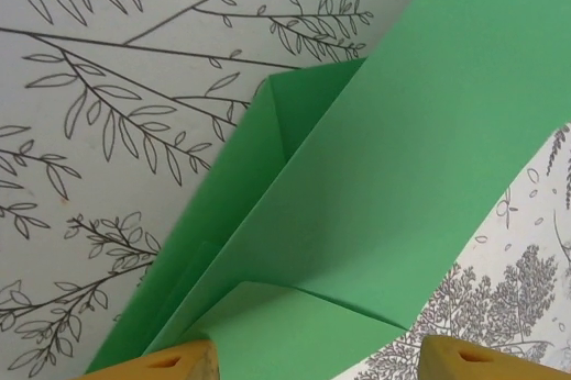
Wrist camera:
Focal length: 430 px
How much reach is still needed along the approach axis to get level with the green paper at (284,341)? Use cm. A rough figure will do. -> 2 centimetres
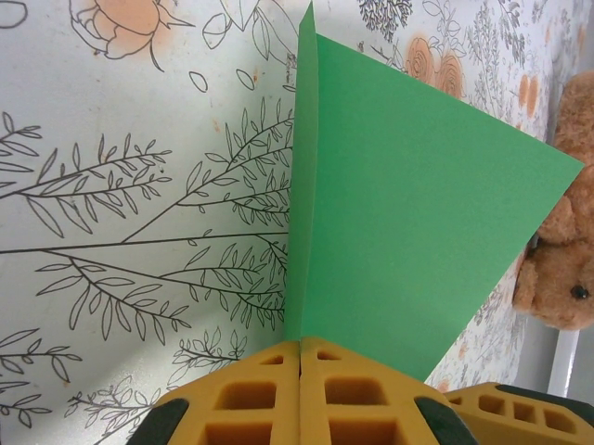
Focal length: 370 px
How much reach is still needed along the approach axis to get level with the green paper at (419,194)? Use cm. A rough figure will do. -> 3 centimetres
